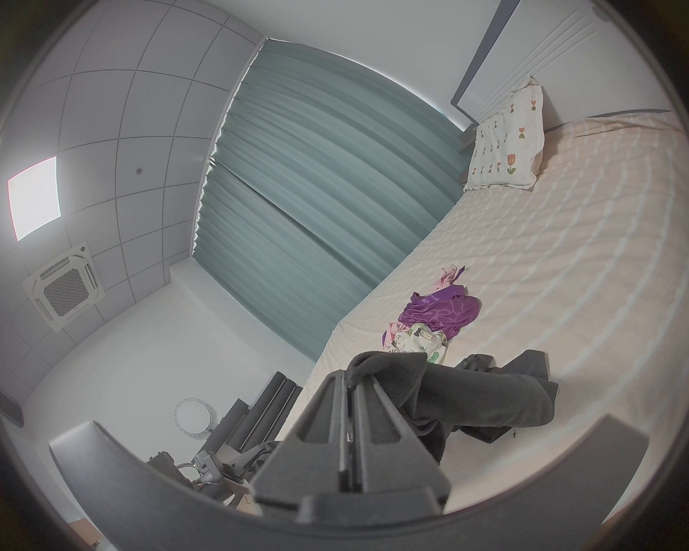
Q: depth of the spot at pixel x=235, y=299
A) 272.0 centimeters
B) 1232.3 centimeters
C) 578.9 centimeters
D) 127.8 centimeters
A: A
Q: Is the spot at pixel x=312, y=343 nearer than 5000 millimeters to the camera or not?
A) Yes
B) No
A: A
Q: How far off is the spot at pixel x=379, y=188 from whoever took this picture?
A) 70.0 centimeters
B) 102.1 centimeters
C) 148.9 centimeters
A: C
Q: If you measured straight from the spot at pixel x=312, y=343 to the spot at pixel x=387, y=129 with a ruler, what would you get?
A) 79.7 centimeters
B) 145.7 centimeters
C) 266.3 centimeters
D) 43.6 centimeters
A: C
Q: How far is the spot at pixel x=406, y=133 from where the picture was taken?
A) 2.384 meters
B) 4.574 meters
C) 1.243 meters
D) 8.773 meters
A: C
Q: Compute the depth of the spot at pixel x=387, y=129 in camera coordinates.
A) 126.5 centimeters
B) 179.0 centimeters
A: A
